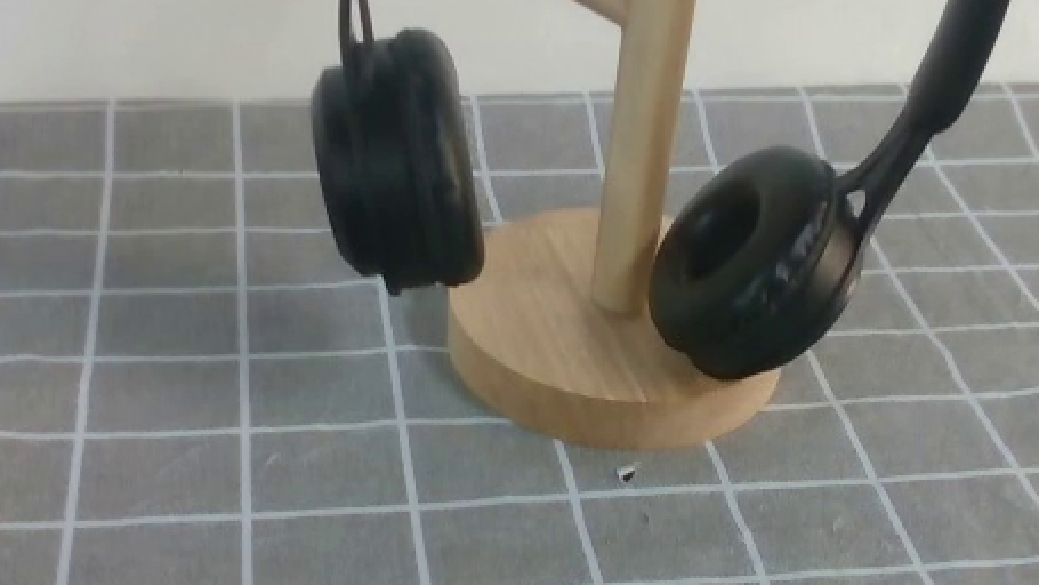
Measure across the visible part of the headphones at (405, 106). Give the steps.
Actual size ≈ 4.6 cm
Edges: (312, 122), (459, 98)
Size in the image = √((459 − 312)² + (122 − 98)²) = 149 px
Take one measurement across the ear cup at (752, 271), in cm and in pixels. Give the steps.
Actual size ≈ 7.6 cm
Edges: (676, 349), (837, 187)
Size in the image = √((837 − 676)² + (349 − 187)²) = 228 px
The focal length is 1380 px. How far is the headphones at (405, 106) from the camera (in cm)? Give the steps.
Depth = focal length × actual size ÷ size in the image = 1380 × 4.6 ÷ 149 = 42.6 cm
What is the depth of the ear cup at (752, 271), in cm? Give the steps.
Depth = focal length × actual size ÷ size in the image = 1380 × 7.6 ÷ 228 = 46.0 cm
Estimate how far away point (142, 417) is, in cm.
47.2
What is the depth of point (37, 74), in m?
0.592
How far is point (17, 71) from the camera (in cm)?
59.0
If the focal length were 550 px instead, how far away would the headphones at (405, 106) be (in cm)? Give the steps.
Depth = focal length × actual size ÷ size in the image = 550 × 4.6 ÷ 149 = 17.0 cm
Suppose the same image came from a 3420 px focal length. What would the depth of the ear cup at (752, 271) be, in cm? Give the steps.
Depth = focal length × actual size ÷ size in the image = 3420 × 7.6 ÷ 228 = 114.0 cm
